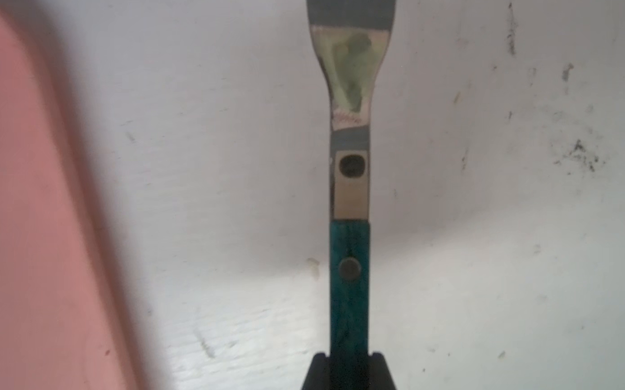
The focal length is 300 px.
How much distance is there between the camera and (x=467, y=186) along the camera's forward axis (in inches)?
5.34

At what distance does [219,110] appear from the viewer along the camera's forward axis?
0.429ft

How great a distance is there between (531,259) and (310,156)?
0.391ft

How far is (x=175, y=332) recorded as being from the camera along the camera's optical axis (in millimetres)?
141

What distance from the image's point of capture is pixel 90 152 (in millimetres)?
131

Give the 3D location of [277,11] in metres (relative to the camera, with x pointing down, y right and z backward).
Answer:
(-0.070, -0.014, -0.127)

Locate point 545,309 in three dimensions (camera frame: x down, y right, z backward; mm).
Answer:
(55, 120, -142)

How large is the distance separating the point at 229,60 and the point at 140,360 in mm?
126

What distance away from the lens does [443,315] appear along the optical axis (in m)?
0.142

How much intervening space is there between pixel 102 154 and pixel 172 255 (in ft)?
0.152

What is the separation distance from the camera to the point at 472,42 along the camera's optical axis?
129mm

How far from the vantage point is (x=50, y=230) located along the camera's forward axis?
13.3 centimetres

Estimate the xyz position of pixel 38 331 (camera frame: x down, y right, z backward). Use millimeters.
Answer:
(53, -111, -138)

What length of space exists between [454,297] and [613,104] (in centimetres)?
11.8

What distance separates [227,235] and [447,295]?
0.350 feet

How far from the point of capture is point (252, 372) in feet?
0.472

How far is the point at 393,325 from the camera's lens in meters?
0.143

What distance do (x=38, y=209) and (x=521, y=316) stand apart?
0.721ft
